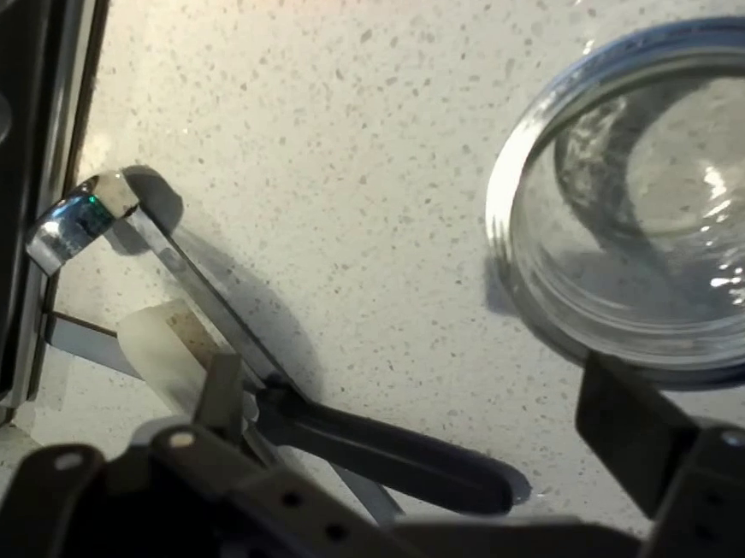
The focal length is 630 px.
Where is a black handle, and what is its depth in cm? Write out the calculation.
Position in the image: (423, 466)
Edge pixels: (259, 410), (512, 498)
Size in pixels = √((512 − 259)² + (498 − 410)²) = 268 px
Actual size ≈ 13.1 cm
Distance = focal length × actual size / size in pixels = 630 × 13.1 / 268 = 30.8 cm
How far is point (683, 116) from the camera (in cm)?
19.4
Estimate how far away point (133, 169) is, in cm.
29.6
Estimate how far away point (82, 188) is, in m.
0.271
